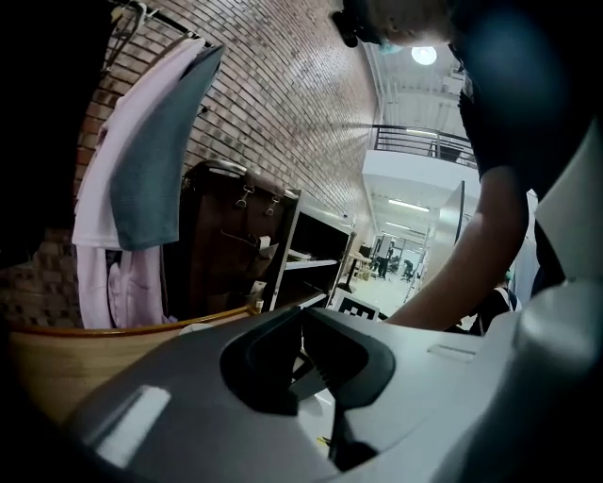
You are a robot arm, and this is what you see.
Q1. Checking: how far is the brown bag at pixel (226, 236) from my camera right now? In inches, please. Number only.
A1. 13.8

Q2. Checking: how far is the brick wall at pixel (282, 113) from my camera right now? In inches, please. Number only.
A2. 32.5

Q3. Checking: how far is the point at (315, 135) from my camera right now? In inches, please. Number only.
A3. 47.3

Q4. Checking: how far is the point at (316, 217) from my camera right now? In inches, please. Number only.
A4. 25.5

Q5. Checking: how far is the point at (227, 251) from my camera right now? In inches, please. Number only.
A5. 14.4

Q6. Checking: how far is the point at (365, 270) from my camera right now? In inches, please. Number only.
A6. 168.4

